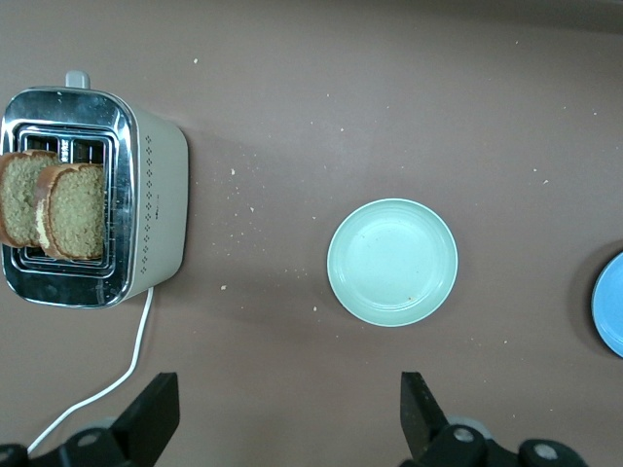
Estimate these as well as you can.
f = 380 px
- After exchanging the two side halves of this picture, would the left half contain the toaster?
- no
- If a marble started at the toaster and rolled straight toward the left edge of the photo, would it cross the photo's centre line?
- no
